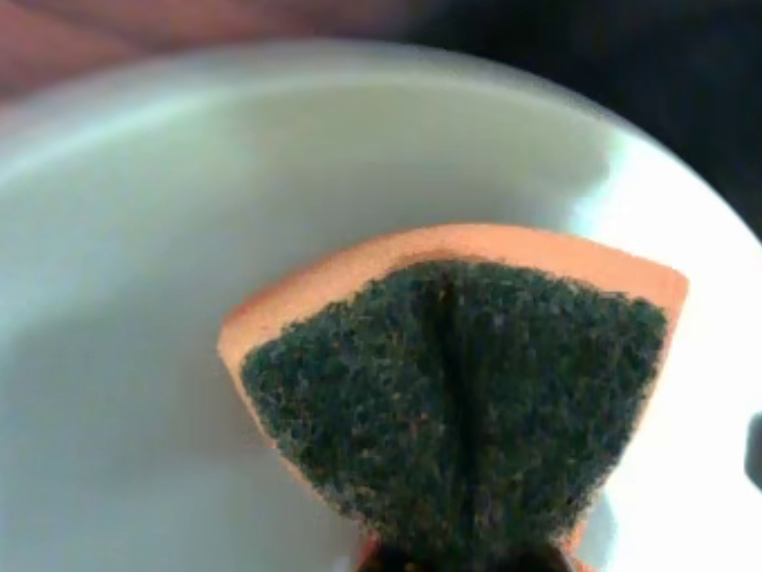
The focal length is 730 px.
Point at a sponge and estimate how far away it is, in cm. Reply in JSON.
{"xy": [444, 360], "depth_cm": 8.0}
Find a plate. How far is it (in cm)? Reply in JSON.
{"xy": [32, 517], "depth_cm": 9.8}
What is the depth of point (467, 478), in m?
0.074
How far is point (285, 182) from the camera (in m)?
0.100
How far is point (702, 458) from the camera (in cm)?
13.8
